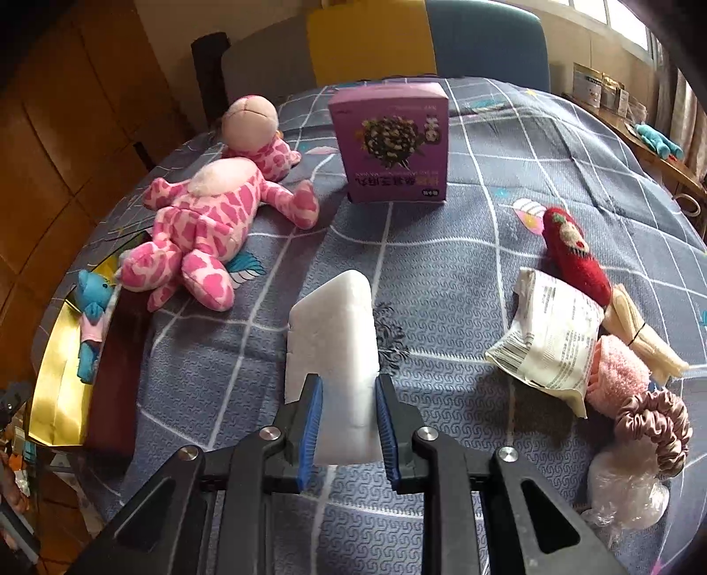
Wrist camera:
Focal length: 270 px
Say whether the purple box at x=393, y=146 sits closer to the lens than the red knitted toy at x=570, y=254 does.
Nope
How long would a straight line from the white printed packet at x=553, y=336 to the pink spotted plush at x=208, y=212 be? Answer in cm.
28.0 cm
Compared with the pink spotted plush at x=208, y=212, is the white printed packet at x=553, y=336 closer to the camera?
Yep
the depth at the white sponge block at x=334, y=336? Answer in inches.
5.0 in
